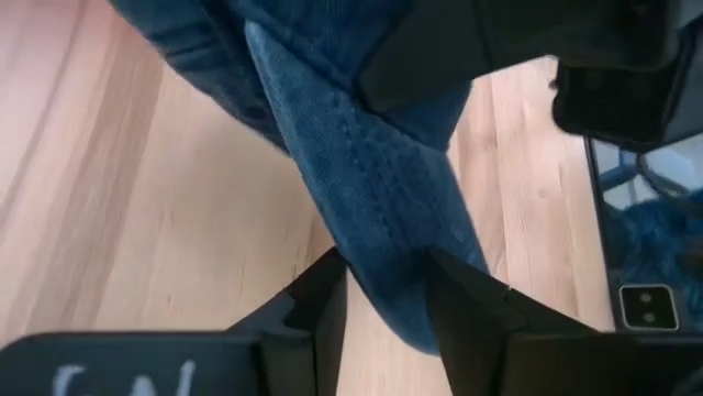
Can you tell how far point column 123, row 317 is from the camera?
roughly 18.5 cm
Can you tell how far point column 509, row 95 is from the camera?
roughly 38.9 cm
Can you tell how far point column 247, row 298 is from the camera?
roughly 21.5 cm
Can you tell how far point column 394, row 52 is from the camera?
roughly 8.3 cm
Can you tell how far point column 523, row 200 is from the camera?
roughly 35.4 cm
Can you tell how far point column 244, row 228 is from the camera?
roughly 22.4 cm
